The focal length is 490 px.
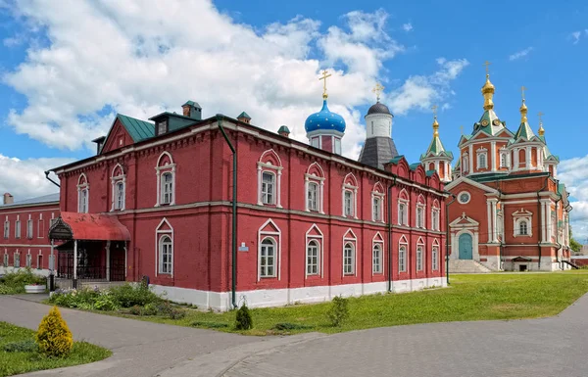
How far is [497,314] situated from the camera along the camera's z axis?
15.0 meters

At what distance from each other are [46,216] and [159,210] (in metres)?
20.2

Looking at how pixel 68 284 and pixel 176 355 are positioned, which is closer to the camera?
pixel 176 355

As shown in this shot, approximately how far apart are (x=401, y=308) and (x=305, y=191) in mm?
5897

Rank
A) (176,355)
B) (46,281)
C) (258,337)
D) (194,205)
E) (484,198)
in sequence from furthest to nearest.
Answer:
(484,198) > (46,281) > (194,205) > (258,337) > (176,355)

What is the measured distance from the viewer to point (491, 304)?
18.4 m

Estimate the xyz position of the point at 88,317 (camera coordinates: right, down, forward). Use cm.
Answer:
(-581, 366, 1380)

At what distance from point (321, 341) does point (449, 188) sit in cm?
4627

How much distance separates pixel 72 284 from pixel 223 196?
7.68 m

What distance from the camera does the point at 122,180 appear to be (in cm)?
2086

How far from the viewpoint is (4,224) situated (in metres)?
39.0

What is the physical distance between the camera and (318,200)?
20438 millimetres

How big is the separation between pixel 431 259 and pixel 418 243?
2.17 metres

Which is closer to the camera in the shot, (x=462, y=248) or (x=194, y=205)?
(x=194, y=205)

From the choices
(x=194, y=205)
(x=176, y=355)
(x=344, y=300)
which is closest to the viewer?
(x=176, y=355)

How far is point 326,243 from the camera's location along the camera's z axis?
20641 millimetres

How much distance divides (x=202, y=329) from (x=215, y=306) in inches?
150

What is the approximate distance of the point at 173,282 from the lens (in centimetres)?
1756

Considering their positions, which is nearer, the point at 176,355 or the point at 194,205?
the point at 176,355

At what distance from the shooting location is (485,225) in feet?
165

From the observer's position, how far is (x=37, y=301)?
697 inches

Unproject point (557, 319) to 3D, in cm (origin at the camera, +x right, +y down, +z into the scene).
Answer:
(751, 375, 1391)

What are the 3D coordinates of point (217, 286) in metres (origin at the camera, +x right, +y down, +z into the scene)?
(-2.51, 3.20, 15.92)
